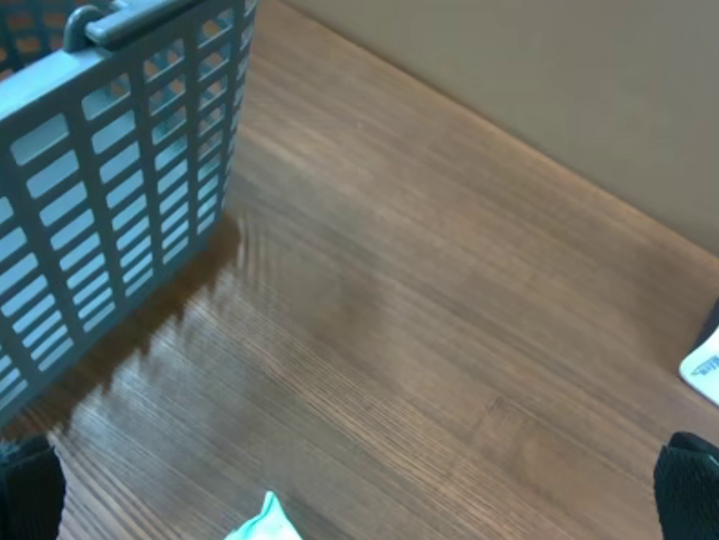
Could you estimate how far the spot at pixel <503, 351> is from the camera in centimetres?
Answer: 50.1
I need to know: is the spot at pixel <491, 240> over 31 cm from the camera?
Answer: Yes
Say which is more distant from the camera: the spot at pixel <561, 311> or the spot at pixel <53, 533>.
Answer: spot at pixel <561, 311>
